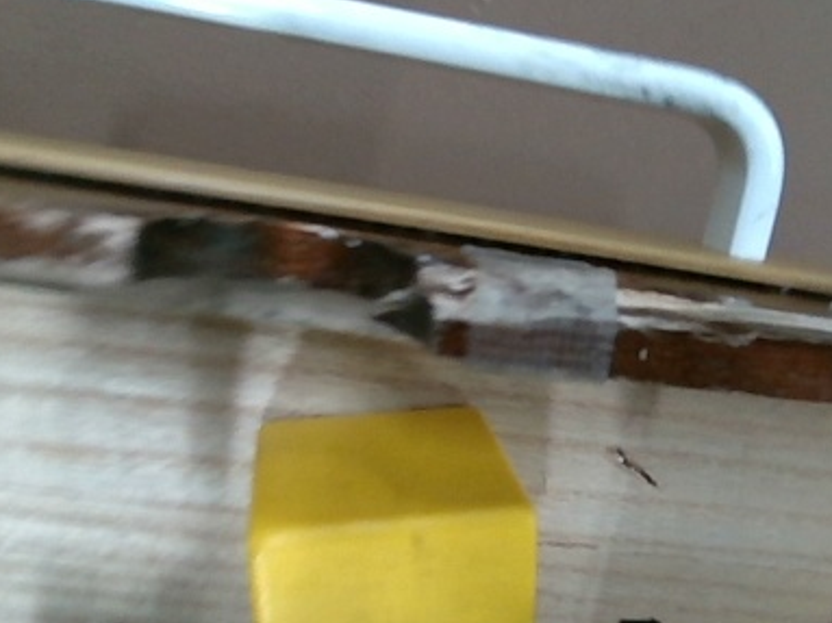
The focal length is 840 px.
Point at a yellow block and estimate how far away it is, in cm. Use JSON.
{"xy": [394, 580], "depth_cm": 13.2}
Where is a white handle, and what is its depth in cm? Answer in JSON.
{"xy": [274, 16], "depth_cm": 13.0}
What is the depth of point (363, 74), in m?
0.266
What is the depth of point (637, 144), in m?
0.282
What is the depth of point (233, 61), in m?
0.260
